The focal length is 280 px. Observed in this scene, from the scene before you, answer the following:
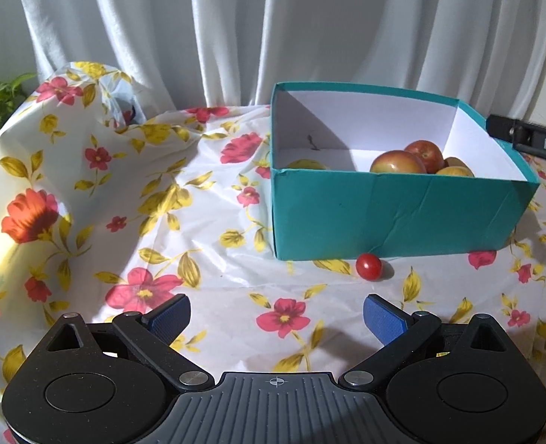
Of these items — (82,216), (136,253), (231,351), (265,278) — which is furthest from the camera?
(82,216)

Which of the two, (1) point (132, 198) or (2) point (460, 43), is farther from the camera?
(2) point (460, 43)

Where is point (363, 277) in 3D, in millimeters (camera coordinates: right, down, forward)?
(85, 52, 251)

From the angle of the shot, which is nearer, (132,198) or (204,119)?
(132,198)

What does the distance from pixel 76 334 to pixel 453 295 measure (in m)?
0.30

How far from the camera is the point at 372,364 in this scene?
63 mm

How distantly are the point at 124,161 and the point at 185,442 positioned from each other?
42.9 cm

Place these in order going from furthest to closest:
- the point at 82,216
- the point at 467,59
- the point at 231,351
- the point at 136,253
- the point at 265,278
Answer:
the point at 467,59
the point at 82,216
the point at 136,253
the point at 265,278
the point at 231,351

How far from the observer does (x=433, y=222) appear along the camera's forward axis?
0.755ft

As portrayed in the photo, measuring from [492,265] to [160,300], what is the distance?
0.37 metres

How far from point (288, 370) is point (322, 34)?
515mm

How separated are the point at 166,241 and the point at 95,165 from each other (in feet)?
0.60

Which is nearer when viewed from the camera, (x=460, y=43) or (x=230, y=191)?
(x=230, y=191)

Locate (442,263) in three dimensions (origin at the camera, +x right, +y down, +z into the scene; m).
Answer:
(0.184, 0.044, 0.262)

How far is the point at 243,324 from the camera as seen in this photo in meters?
0.23

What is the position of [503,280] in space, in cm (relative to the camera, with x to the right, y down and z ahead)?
(26.5, 6.6, 23.5)

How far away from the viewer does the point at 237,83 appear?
0.47 metres

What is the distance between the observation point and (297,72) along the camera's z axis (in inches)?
18.68

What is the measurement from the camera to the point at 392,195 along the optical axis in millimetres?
209

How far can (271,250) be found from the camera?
0.29 m

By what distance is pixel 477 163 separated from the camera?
1.022 ft

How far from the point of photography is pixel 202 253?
287mm

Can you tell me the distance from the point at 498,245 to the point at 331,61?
16.80 inches
